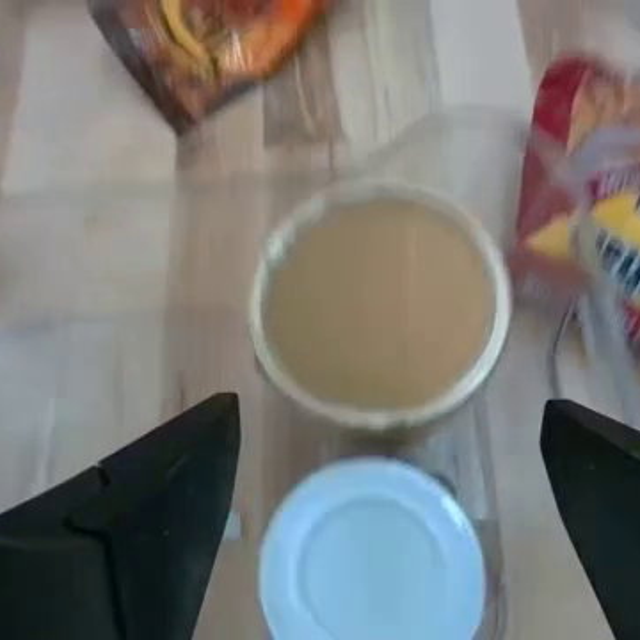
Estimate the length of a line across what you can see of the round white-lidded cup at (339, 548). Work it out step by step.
Actual size ≈ 4.5 cm
Edge pixels: (260, 548), (480, 548)
Apparent size = 480 − 260 = 220 px
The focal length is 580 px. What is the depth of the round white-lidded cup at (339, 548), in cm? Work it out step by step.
Depth = focal length × actual size / apparent size = 580 × 4.5 / 220 = 11.9 cm
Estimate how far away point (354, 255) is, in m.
0.135
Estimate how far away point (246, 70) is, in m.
0.289
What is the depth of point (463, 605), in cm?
11.1
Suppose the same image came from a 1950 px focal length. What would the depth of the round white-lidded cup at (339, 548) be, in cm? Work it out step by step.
Depth = focal length × actual size / apparent size = 1950 × 4.5 / 220 = 39.9 cm
